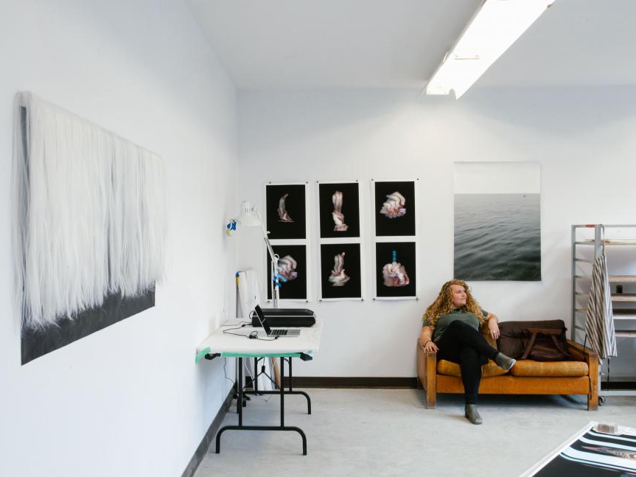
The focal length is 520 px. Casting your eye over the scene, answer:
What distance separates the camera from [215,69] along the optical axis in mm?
3802

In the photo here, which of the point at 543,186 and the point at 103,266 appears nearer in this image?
the point at 103,266

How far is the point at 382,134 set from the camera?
479cm

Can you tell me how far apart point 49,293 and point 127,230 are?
1.96 feet

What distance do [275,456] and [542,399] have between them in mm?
2481

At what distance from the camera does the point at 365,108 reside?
15.7 feet

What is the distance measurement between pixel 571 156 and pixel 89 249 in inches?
174

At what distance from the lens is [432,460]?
3265 millimetres

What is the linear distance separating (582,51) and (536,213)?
1.47m

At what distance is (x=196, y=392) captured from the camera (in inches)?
126

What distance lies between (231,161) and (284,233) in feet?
2.71

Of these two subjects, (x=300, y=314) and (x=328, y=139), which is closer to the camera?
(x=300, y=314)

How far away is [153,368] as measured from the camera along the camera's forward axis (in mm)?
2386

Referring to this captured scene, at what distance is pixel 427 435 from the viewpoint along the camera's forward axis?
12.0ft

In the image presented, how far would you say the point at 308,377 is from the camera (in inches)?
189

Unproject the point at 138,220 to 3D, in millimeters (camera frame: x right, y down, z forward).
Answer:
(-721, -74, 2074)

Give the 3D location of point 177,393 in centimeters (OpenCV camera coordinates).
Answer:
(-76, 83, 277)

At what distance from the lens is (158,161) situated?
234 centimetres

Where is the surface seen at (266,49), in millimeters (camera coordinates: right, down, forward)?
(-371, -1359, 3712)

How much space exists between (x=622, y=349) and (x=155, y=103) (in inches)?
178

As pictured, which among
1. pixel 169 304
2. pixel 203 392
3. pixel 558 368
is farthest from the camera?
pixel 558 368

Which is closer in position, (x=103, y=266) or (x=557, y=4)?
(x=103, y=266)

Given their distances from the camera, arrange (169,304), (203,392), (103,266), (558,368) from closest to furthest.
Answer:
(103,266)
(169,304)
(203,392)
(558,368)
